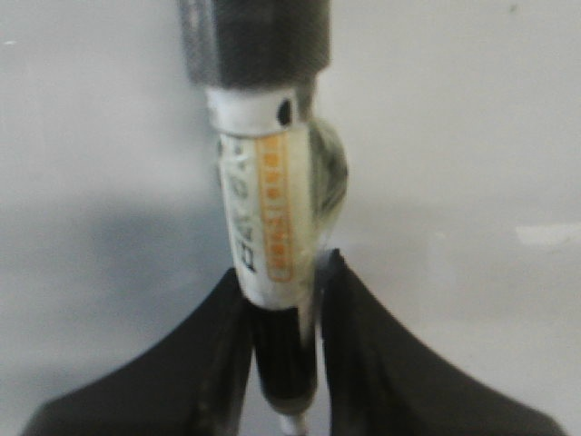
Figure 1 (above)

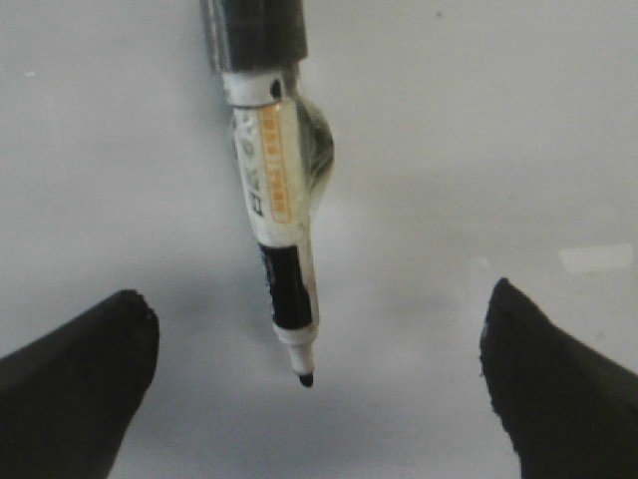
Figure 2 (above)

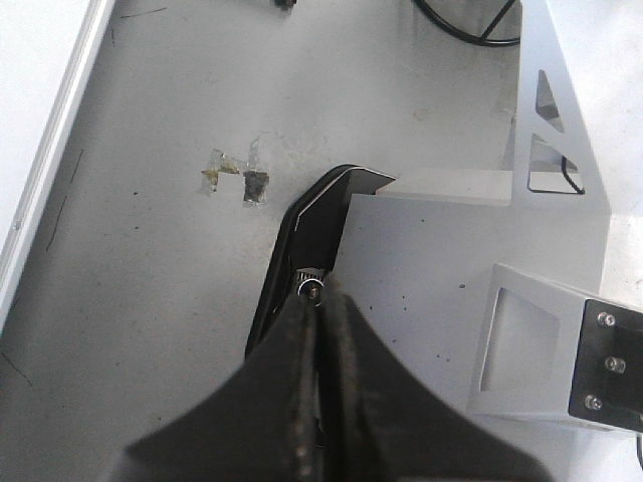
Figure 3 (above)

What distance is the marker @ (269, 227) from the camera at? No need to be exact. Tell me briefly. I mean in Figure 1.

Its depth is about 8 centimetres.

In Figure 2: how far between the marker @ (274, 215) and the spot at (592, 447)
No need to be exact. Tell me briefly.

Approximately 9 centimetres.

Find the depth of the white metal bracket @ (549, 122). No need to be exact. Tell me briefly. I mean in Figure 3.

It's roughly 41 centimetres from the lens.

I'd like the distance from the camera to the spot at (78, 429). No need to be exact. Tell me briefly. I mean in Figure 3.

The spot at (78, 429) sits about 87 centimetres away.

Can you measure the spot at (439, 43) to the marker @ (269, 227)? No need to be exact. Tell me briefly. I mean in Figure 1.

Straight line: 7 centimetres.

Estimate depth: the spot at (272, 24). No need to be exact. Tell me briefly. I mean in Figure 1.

Roughly 7 centimetres from the viewpoint.

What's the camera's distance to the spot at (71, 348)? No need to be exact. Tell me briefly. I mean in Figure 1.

The depth is 16 centimetres.

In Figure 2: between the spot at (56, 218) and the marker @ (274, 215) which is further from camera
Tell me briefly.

Looks like the spot at (56, 218).

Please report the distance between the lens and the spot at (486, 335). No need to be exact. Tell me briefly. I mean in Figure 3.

It's 50 centimetres away.

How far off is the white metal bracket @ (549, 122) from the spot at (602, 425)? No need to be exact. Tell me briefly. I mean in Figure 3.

Around 24 centimetres.

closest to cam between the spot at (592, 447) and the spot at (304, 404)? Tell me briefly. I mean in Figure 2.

the spot at (592, 447)

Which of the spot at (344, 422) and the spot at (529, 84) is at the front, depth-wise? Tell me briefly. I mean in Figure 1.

The spot at (344, 422) is the nearer one.

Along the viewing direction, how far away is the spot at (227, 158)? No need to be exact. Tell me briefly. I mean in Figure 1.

I'd estimate 8 centimetres.

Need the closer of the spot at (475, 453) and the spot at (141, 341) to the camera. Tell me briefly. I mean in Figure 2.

The spot at (141, 341) is closer.

